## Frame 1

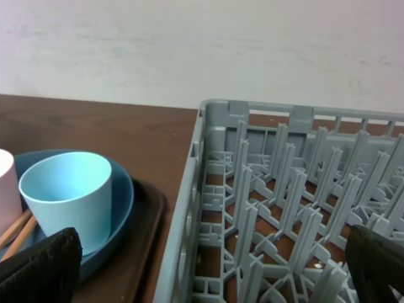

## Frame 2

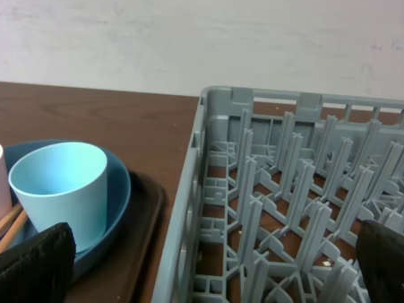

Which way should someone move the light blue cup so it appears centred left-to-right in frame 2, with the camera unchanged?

right

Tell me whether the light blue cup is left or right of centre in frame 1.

left

